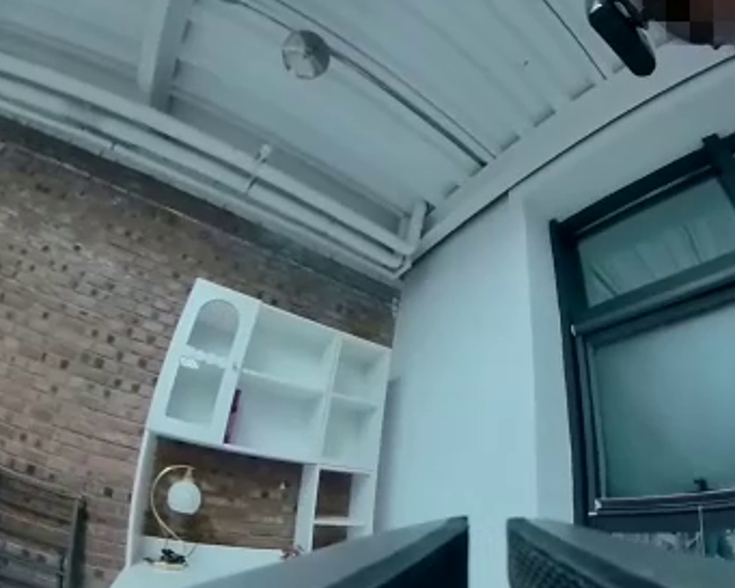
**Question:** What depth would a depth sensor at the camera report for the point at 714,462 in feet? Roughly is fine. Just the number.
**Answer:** 2

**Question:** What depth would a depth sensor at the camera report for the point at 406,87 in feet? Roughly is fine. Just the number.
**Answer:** 5

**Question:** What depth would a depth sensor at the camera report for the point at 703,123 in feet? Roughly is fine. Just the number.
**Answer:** 3

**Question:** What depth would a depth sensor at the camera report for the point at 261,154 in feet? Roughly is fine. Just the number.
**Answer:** 6

